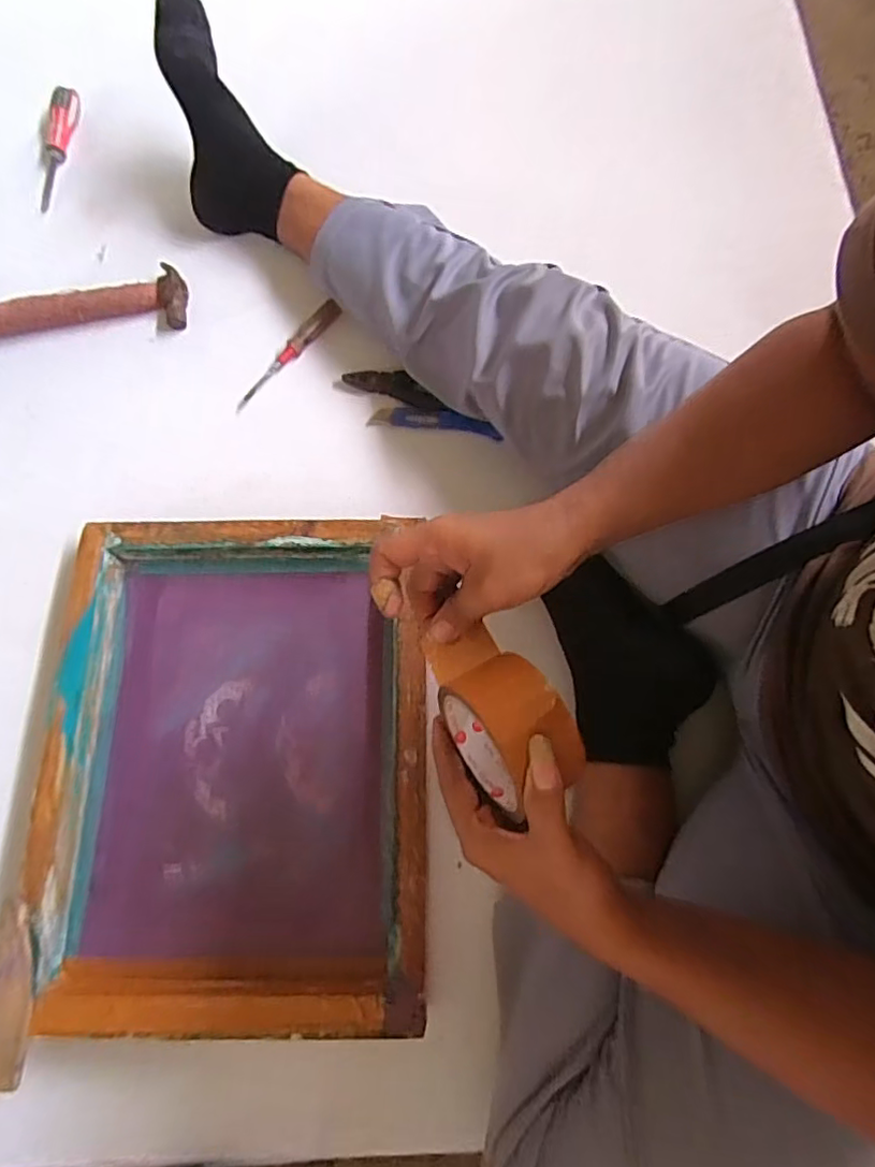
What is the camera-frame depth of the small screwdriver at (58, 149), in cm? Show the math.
Edge pixels: (77, 92), (39, 209)
True size across the view: about 16.5 cm
Apparent size = sqrt((77 - 39)^2 + (209 - 92)^2) = 123 px
Focal length: about 620 px
Distance = focal length * true size / apparent size = 620 * 16.5 / 123 = 83.2 cm
